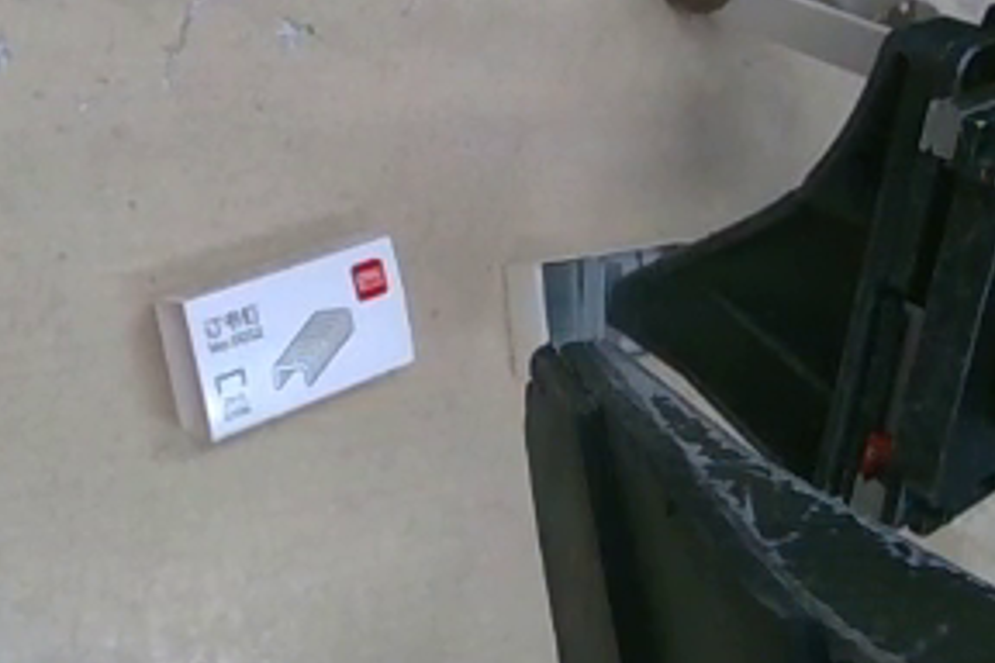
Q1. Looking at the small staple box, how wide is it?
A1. 3.0 centimeters.

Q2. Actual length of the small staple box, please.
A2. 5.6 centimeters.

